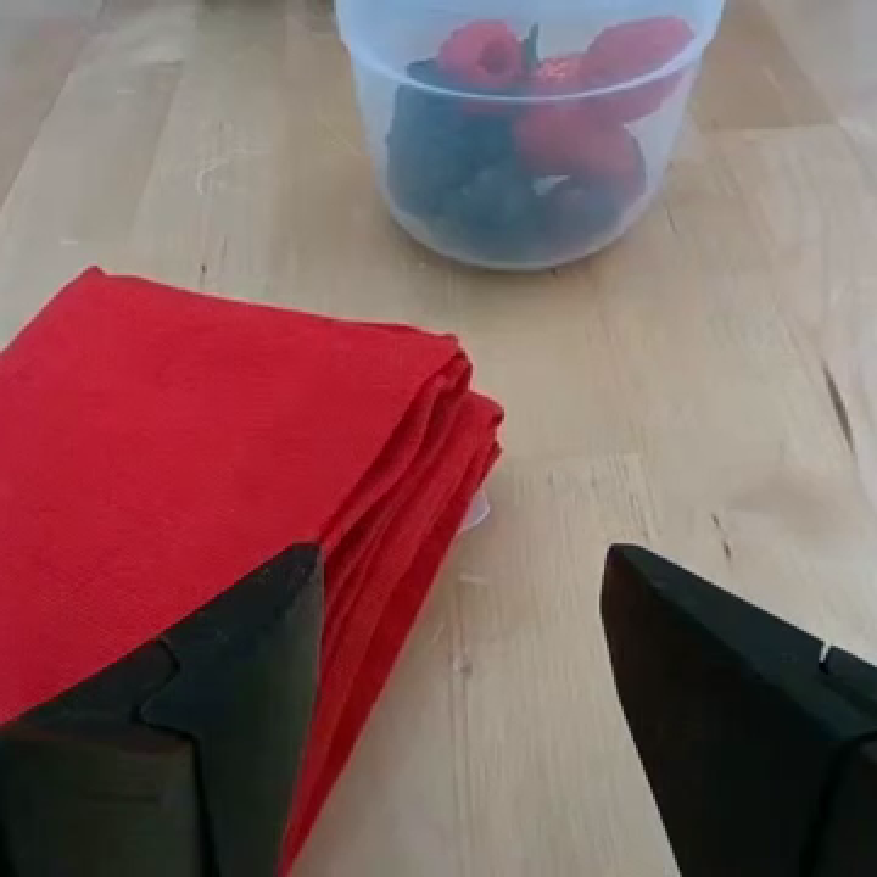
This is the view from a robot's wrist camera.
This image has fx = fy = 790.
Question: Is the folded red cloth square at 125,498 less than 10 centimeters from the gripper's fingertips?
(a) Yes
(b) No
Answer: a

